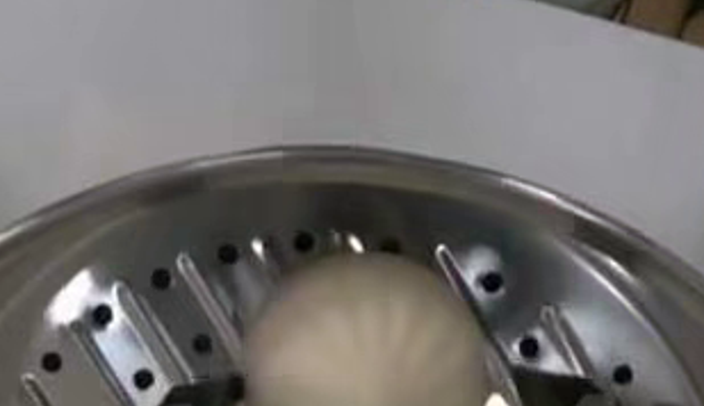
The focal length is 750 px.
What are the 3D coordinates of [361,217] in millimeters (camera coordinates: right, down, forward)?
(3, 5, 240)

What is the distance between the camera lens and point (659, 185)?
39.7 centimetres

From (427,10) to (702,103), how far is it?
0.502 ft

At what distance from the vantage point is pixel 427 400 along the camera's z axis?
8.99 inches

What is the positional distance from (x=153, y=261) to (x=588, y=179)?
24.6 centimetres

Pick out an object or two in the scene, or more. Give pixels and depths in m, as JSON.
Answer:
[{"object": "cream baozi", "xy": [361, 354], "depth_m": 0.230}]

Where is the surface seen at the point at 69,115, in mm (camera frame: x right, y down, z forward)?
(-145, -45, 388)

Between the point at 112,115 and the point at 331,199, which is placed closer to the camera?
the point at 331,199

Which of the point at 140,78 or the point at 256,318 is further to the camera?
the point at 140,78

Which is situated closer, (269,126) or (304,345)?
(304,345)

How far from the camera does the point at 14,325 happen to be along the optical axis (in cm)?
23.2

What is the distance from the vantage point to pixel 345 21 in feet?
1.279

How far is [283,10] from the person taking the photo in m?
0.389

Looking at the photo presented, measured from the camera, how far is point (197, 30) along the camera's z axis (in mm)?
388

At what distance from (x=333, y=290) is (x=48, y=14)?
24.2 cm

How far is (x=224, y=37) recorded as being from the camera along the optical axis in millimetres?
389

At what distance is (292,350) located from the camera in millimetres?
234

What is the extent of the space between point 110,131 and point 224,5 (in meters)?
0.087
